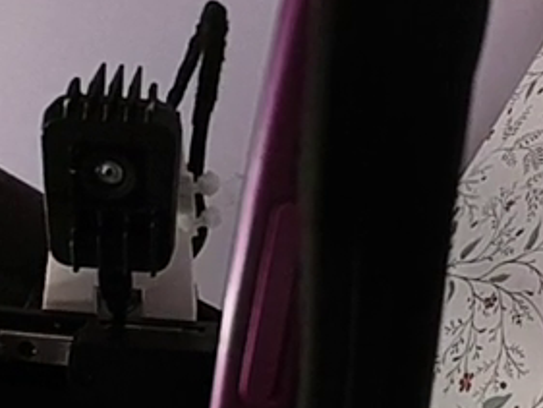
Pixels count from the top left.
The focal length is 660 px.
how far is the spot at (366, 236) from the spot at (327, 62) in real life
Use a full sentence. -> The actual distance between the spot at (327, 62) and the spot at (366, 236) is close to 1.1 cm.
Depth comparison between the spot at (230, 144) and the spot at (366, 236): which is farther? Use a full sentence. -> Of the pair the spot at (230, 144) and the spot at (366, 236), the one farther out is the spot at (230, 144).
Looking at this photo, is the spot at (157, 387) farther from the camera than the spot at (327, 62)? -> yes
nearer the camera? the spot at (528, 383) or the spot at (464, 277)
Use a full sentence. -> Looking at the spot at (528, 383) and the spot at (464, 277), what sits nearer the lens is the spot at (528, 383).
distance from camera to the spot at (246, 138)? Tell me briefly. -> The spot at (246, 138) sits 75.7 cm from the camera.
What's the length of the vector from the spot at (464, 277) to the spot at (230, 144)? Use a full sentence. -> The 3D distance between the spot at (464, 277) and the spot at (230, 144) comes to 30.9 cm.
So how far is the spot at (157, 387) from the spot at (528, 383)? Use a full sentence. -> Measured point to point, the spot at (157, 387) and the spot at (528, 383) are 33.7 cm apart.
